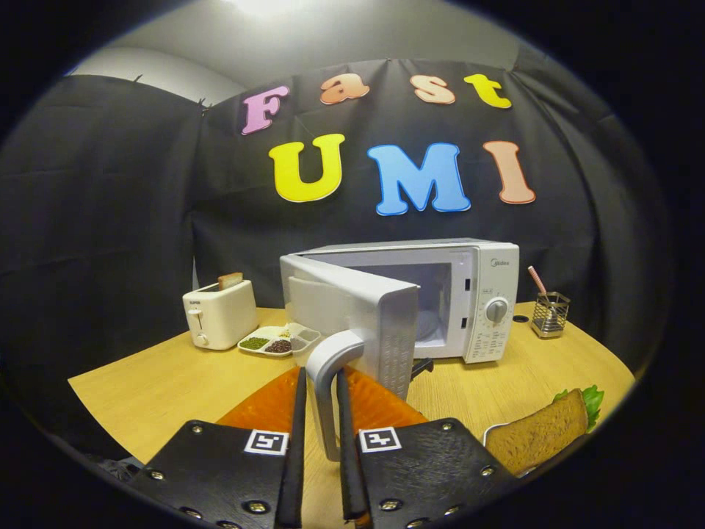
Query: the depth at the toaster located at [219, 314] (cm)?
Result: 48.4 cm
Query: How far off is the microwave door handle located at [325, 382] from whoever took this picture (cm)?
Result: 12.1 cm
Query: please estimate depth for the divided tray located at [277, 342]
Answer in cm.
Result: 52.6 cm
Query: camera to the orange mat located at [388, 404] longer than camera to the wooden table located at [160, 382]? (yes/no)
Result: no
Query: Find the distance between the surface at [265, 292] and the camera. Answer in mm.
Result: 935 mm
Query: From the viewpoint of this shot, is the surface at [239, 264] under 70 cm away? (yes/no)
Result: no
